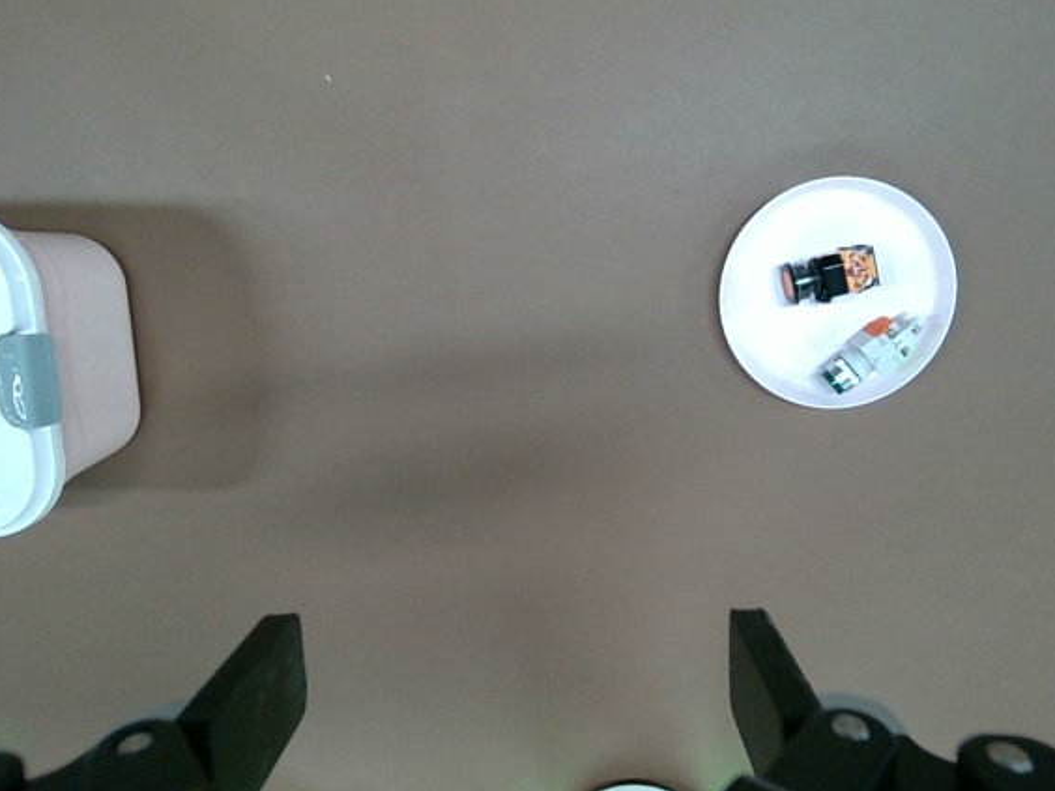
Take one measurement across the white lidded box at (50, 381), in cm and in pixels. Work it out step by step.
True size: about 20.7 cm
Opposite edges: (50, 234), (50, 509)
Size in pixels = 509 - 234 = 275 px
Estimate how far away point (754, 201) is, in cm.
58.1
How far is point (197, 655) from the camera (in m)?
0.701
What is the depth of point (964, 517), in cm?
61.6
